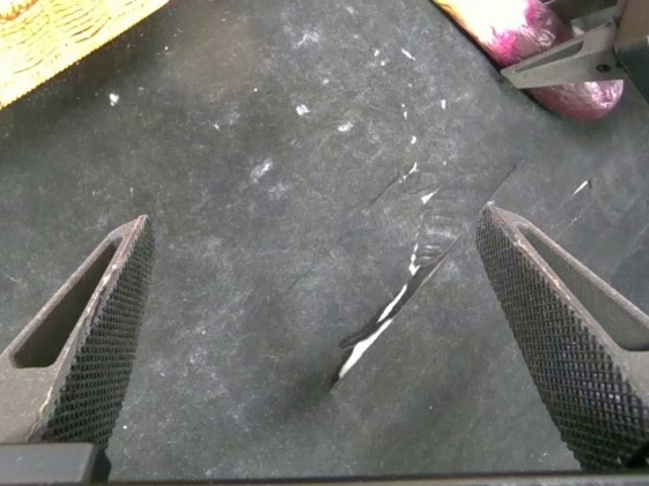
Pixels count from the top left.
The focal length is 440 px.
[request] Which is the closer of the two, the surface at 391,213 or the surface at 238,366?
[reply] the surface at 238,366
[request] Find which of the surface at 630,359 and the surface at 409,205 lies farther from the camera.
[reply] the surface at 409,205
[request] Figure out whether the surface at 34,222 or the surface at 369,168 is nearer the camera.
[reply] the surface at 34,222
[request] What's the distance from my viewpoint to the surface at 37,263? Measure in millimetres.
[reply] 206 mm
